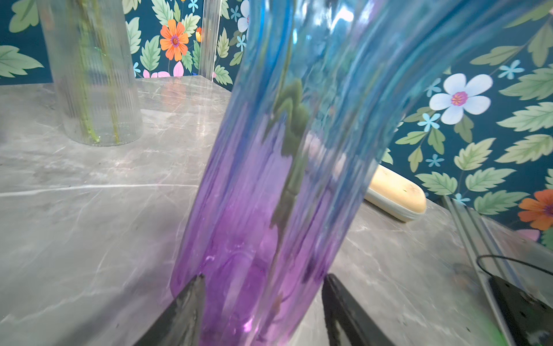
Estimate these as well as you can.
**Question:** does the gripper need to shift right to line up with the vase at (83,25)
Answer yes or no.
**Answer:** no

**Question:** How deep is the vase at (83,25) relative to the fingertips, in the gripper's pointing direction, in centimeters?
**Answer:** 18.4 cm

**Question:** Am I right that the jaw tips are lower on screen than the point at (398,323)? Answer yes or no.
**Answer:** no

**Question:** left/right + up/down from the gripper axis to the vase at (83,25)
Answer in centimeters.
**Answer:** 18.5 cm left; 12.8 cm up

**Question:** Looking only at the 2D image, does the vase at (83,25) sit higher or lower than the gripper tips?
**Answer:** higher

